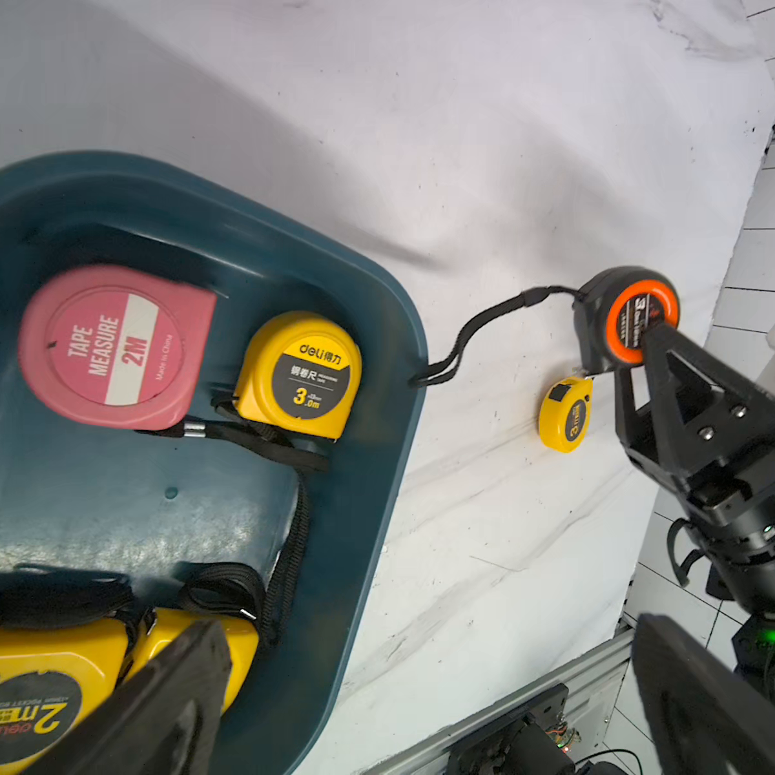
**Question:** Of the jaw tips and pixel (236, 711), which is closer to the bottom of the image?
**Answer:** pixel (236, 711)

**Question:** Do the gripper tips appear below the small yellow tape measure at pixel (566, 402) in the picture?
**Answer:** yes

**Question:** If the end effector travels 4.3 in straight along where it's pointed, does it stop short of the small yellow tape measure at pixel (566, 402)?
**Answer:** yes

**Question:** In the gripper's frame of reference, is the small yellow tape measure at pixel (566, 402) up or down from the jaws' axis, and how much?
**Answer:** down by 3.3 in

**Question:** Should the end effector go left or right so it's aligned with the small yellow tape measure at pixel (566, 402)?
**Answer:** right

